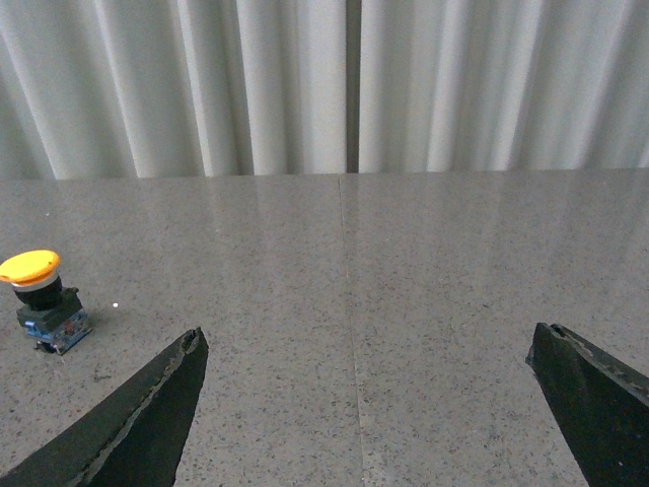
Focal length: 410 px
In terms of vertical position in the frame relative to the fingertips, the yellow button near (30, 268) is further up.
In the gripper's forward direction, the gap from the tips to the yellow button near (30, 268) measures 17 centimetres.
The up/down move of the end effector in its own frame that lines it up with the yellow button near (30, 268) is 9 centimetres down.
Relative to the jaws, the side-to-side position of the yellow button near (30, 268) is 23 centimetres to the left.
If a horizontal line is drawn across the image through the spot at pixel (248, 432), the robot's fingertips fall above it.
